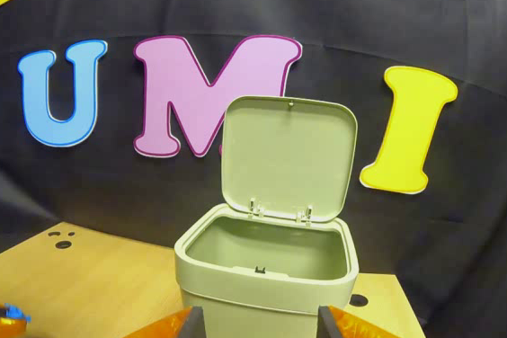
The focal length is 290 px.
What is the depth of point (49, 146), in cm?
63.3
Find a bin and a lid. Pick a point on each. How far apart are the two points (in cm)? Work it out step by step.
Bin: at (266, 297), depth ~ 26.6 cm
Lid: at (288, 158), depth ~ 42.0 cm
Difference across the image ~ 17.6 cm
Depth difference = 42.0 - 26.6 = 15.4 cm
Straight-line distance = sqrt(difference across the image**2 + depth difference**2) = sqrt(17.6**2 + 15.4**2) = 23.4 cm
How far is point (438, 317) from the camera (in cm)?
68.2
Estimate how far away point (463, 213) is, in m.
0.578
